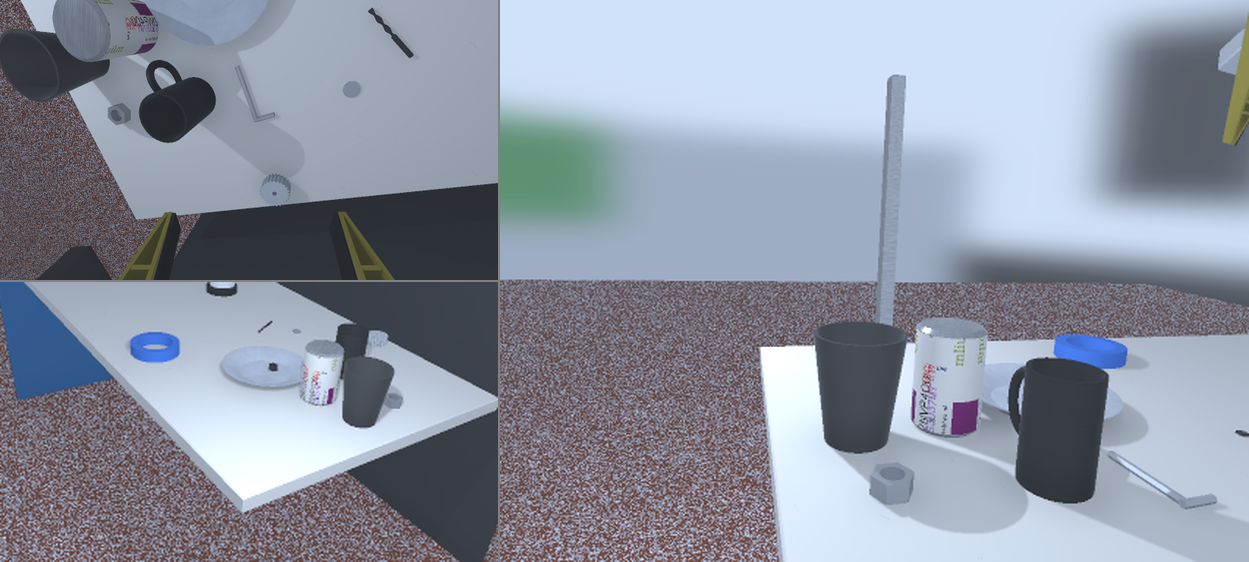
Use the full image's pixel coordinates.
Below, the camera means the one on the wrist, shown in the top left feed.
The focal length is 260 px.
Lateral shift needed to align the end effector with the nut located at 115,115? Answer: left 0.238 meters
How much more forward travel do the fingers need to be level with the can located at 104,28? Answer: 0.232 meters
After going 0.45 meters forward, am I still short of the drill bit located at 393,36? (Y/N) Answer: N
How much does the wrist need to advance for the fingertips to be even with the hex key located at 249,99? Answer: 0.272 meters
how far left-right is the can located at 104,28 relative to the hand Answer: left 0.164 meters
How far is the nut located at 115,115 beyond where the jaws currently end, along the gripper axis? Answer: 0.311 meters
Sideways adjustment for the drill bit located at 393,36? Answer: right 0.169 meters
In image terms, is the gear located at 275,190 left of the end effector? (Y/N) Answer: N
